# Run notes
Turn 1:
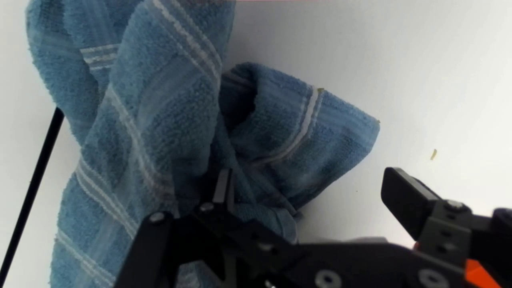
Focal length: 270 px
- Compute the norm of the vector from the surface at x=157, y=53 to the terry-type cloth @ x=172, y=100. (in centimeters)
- 2.3 centimetres
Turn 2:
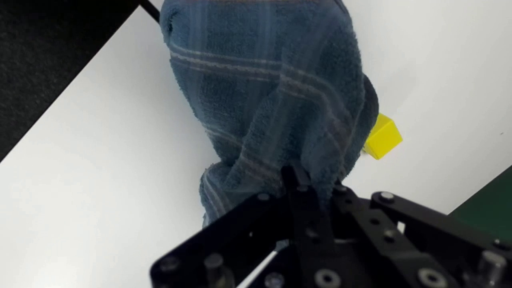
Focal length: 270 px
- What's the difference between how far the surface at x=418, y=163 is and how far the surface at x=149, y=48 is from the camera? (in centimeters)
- 21.5 centimetres
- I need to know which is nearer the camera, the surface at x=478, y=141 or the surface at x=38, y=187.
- the surface at x=38, y=187
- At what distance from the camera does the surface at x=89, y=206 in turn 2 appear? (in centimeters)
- 38.1 centimetres
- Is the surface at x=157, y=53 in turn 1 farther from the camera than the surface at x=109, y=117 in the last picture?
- nope
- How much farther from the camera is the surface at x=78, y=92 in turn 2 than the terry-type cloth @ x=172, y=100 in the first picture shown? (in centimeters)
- 18.7 centimetres
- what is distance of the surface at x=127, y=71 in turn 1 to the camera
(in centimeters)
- 13.5 centimetres
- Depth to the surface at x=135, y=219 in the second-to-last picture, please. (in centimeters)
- 15.4 centimetres
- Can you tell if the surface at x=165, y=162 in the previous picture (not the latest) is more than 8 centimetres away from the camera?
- yep
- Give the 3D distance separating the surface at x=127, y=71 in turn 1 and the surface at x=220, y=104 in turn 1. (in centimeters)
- 6.3 centimetres
